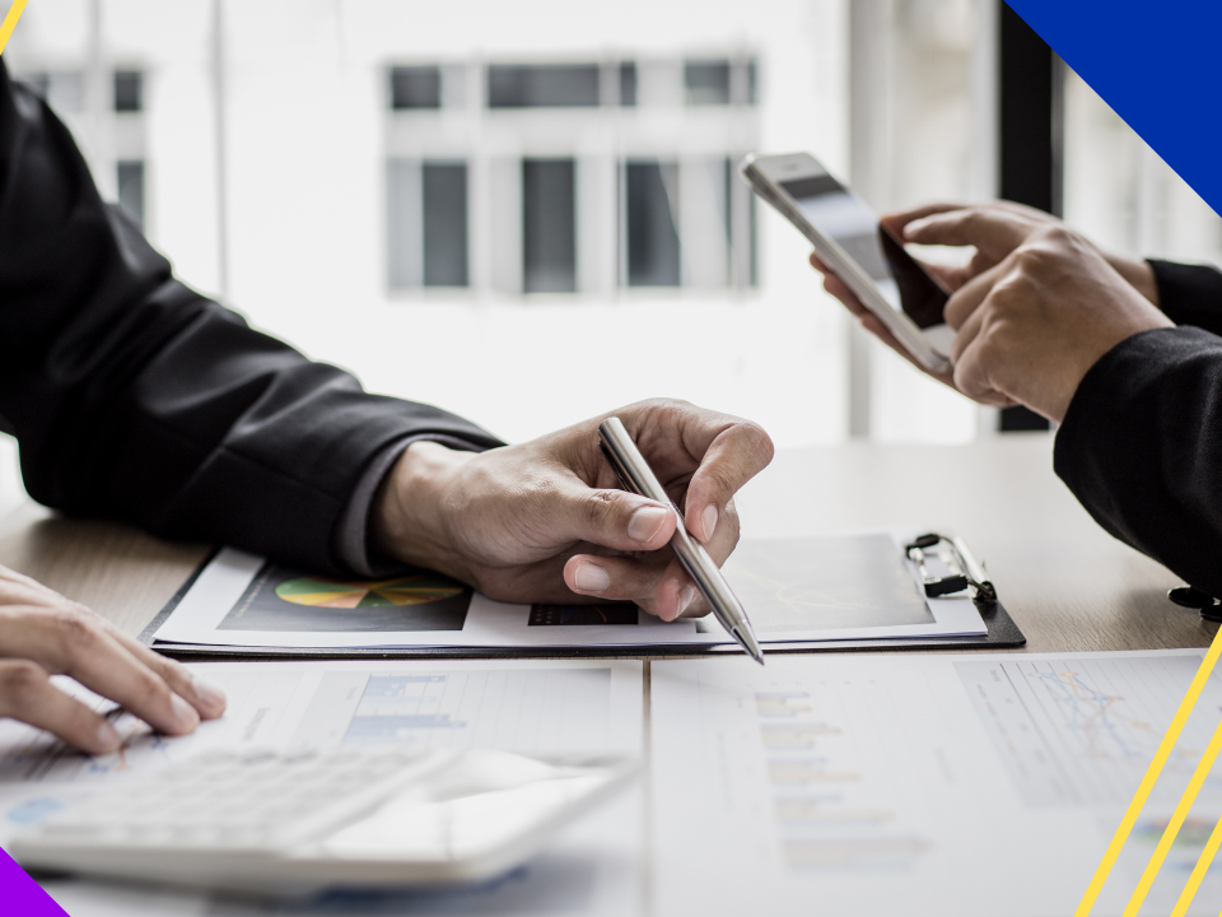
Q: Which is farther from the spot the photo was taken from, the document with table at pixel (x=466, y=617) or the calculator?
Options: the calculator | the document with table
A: the document with table
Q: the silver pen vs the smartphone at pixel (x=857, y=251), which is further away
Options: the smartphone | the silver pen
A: the smartphone
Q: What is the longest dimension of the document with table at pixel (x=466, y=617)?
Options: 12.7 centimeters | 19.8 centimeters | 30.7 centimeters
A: 30.7 centimeters
